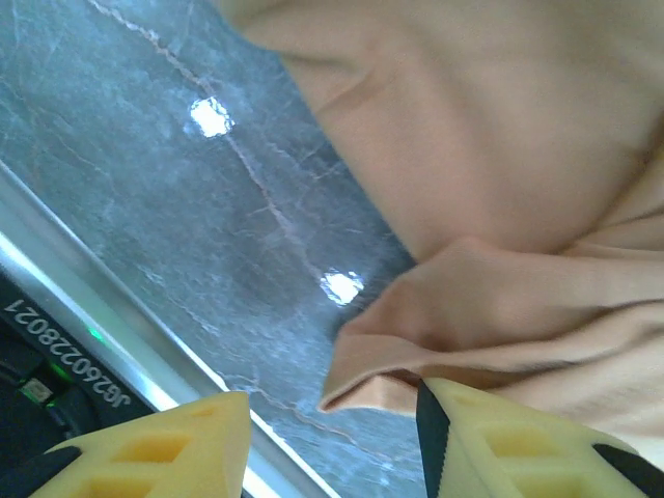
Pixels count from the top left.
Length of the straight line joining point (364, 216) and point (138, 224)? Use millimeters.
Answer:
approximately 61 mm
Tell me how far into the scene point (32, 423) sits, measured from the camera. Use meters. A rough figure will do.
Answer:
approximately 0.11 m
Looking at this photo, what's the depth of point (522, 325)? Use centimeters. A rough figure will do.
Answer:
approximately 10 cm
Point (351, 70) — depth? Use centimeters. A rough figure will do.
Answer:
approximately 8 cm
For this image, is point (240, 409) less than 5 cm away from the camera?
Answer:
no
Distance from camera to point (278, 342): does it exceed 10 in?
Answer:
no
